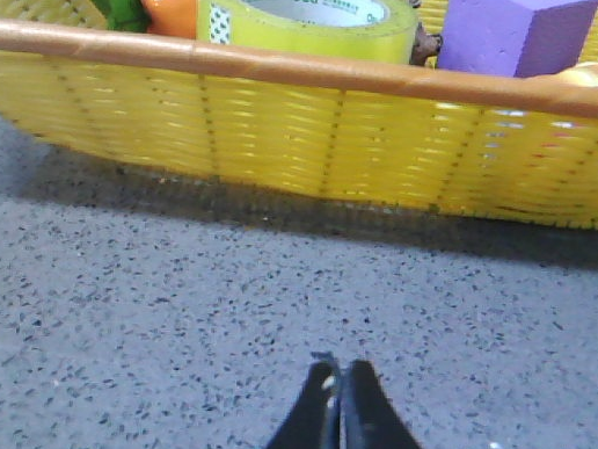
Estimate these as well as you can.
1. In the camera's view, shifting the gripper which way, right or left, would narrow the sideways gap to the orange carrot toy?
left
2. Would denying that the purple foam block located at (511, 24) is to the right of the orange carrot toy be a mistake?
yes
